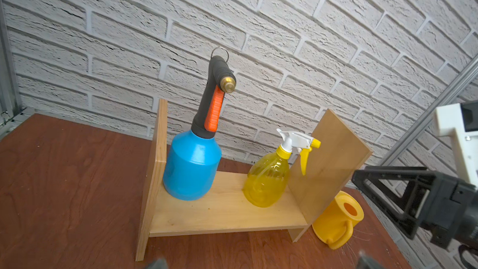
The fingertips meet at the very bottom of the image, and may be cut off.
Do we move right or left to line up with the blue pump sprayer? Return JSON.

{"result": "left"}

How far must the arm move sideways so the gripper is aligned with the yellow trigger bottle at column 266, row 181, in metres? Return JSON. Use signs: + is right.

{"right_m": 0.007}

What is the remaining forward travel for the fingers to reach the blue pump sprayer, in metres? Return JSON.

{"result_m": 0.235}

